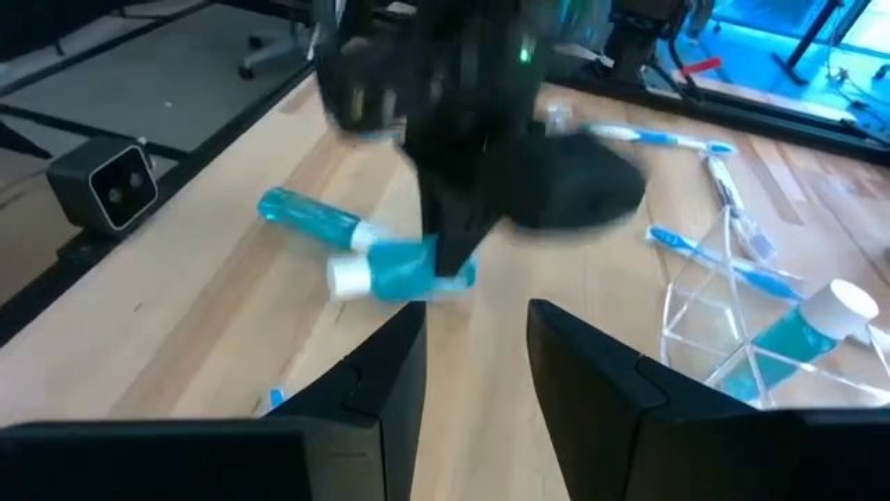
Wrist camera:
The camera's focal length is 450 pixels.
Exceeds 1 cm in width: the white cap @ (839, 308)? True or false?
true
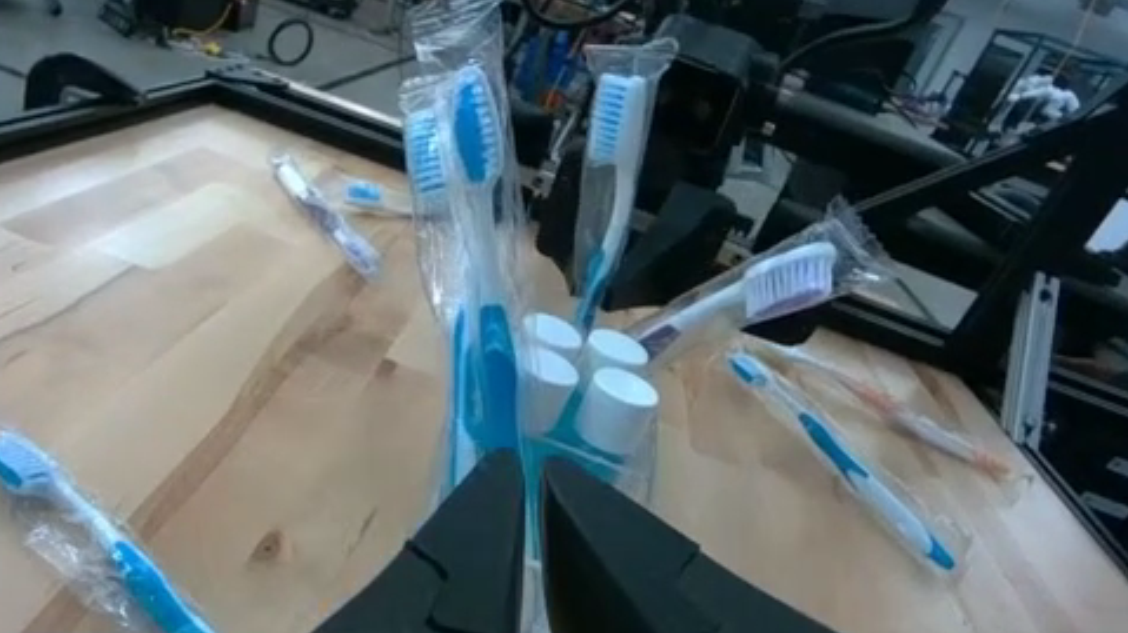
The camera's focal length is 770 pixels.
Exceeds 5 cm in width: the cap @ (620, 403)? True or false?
false
